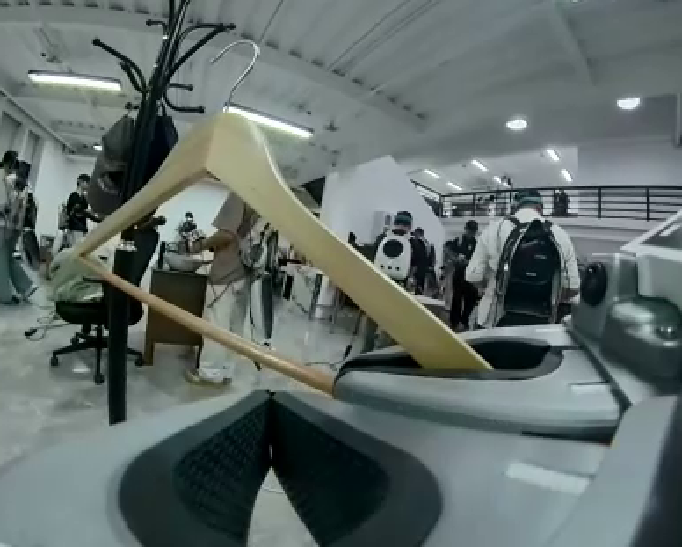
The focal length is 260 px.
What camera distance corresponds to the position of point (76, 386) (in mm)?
1058

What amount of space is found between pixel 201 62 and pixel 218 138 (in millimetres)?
3220

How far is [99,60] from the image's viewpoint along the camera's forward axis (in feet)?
5.373

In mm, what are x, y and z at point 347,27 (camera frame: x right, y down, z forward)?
(177, -2033, 1766)

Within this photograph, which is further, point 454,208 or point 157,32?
point 454,208

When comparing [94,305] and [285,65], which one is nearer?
[94,305]

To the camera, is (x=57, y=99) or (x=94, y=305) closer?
(x=94, y=305)

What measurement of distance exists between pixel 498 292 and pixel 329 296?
3.390m

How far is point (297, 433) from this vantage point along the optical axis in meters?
0.085

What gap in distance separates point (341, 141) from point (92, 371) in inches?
171.01

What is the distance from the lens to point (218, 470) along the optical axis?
0.064m

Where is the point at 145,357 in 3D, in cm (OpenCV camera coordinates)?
(-143.9, 67.1, 159.7)

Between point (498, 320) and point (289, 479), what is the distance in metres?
1.480

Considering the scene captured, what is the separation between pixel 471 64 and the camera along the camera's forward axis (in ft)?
6.681

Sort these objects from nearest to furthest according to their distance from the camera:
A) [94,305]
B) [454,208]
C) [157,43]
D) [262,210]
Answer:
[262,210], [94,305], [157,43], [454,208]

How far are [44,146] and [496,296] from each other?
667.0 cm

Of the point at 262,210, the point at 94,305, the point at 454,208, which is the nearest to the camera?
the point at 262,210

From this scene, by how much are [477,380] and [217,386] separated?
203.5 centimetres

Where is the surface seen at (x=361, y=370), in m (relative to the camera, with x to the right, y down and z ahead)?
(0.009, 0.041, 0.111)

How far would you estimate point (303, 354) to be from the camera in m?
2.803

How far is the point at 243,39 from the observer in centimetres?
183.6

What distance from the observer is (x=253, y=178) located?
0.150m

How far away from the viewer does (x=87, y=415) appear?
908 mm
